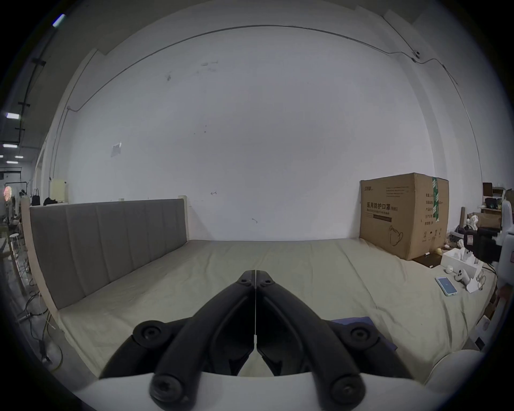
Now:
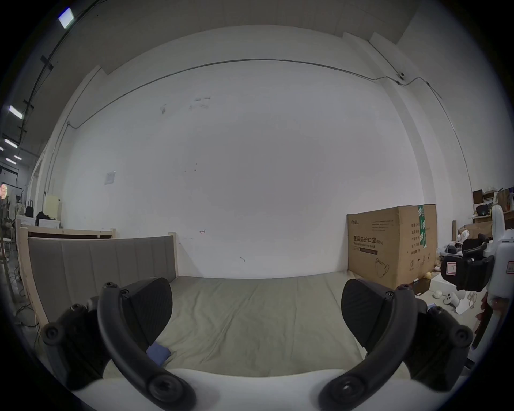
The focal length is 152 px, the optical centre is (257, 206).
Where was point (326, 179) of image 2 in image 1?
[340, 143]
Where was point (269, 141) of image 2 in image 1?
[282, 102]
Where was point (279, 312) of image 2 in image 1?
[295, 271]
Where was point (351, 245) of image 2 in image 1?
[364, 212]
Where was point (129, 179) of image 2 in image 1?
[137, 147]
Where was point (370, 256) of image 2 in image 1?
[384, 223]
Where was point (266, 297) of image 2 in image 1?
[280, 257]
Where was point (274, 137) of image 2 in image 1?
[287, 99]
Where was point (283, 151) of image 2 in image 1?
[296, 112]
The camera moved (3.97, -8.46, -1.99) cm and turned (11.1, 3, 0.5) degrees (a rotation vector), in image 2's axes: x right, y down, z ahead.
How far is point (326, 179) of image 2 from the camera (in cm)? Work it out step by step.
In image 1: (340, 143)
Lens distortion: too large to triangulate
Estimated depth ≈ 126.2 cm
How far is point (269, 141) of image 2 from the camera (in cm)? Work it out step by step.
In image 1: (282, 102)
Lens distortion: too large to triangulate
Estimated depth ≈ 131.5 cm
